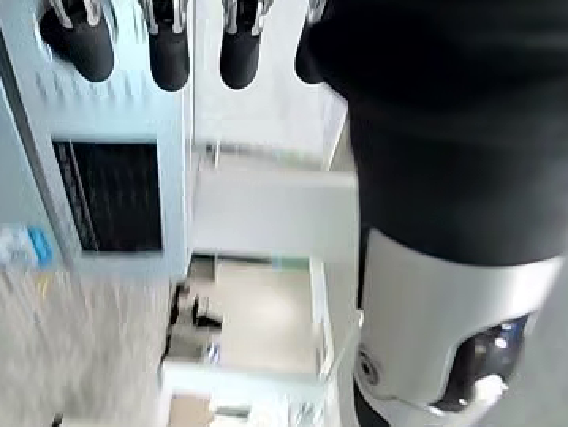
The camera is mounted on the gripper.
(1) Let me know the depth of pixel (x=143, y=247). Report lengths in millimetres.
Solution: ~469 mm
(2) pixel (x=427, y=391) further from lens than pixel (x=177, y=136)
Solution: no
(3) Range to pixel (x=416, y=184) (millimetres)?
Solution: ~72 mm
